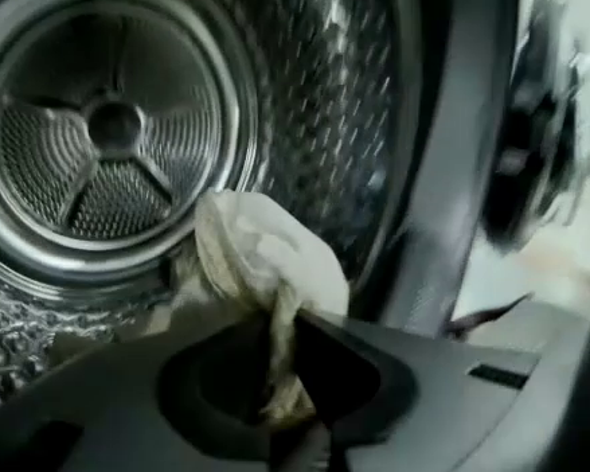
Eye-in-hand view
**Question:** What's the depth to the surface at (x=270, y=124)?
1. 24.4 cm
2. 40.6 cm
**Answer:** 2. 40.6 cm

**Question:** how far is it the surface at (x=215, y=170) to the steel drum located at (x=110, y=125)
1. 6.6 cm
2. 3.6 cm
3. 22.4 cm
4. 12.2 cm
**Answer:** 3. 22.4 cm

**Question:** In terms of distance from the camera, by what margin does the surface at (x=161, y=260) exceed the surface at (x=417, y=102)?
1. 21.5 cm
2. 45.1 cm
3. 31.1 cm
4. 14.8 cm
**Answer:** 4. 14.8 cm

